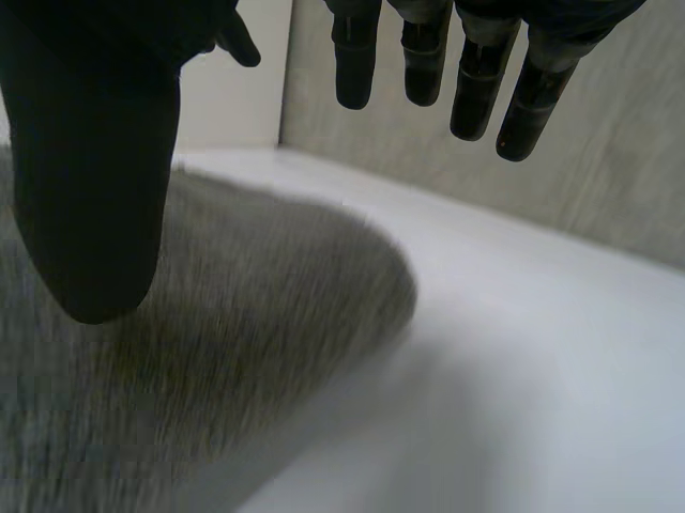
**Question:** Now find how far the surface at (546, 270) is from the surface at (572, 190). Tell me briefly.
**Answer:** I get 163mm.

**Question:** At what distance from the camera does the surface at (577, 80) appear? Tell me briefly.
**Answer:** 521mm.

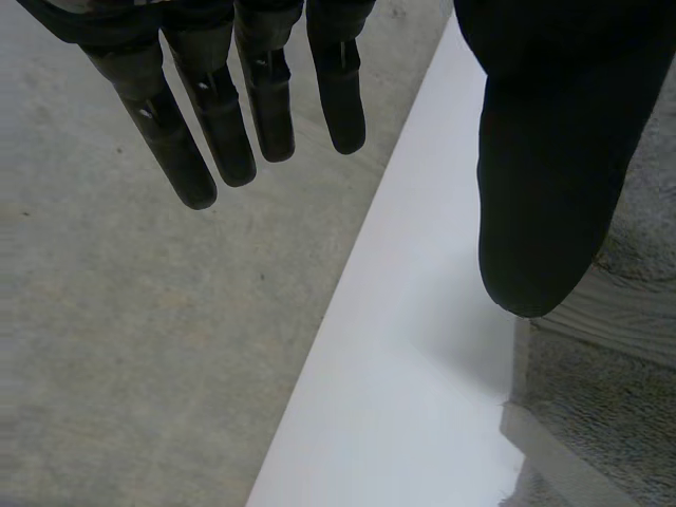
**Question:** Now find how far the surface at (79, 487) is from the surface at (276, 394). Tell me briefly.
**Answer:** I get 253mm.

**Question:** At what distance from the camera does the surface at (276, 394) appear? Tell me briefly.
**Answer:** 560mm.

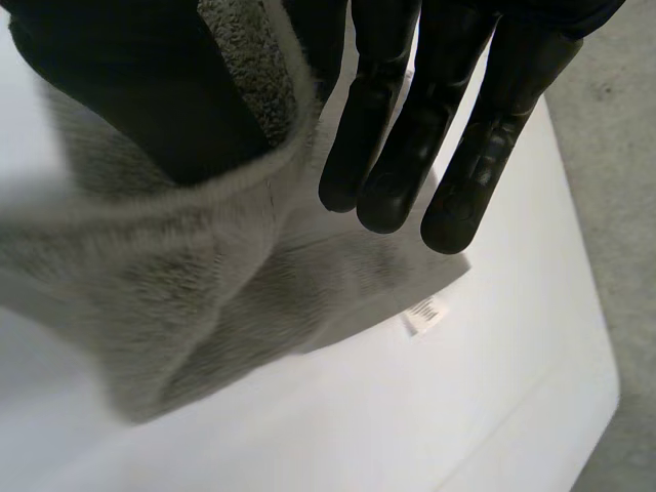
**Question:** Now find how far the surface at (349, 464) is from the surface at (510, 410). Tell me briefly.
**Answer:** I get 208mm.

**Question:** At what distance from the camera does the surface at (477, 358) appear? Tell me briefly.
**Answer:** 358mm.

